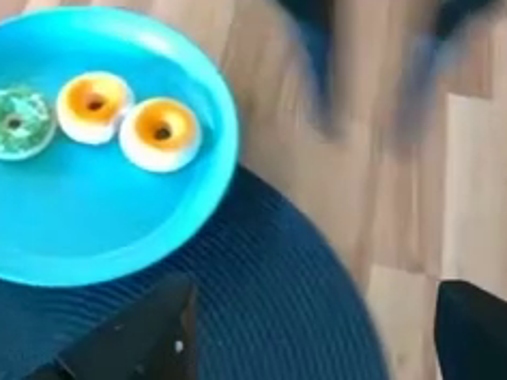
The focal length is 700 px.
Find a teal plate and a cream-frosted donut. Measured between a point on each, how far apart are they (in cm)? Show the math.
Teal plate: at (56, 220), depth ≈ 42.7 cm
Cream-frosted donut: at (162, 132), depth ≈ 45.0 cm
Gap in the image plane ≈ 8.3 cm
Depth gap = 45.0 - 42.7 = 2.3 cm
Total distance = sqrt(gap in the image plane^2 + depth gap^2) = sqrt(8.3^2 + 2.3^2) = 8.6 cm
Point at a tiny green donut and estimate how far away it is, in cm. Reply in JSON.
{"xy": [13, 121], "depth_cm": 43.6}
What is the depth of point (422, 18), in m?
0.55
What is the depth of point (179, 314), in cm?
9.0
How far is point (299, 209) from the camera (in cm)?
45.3
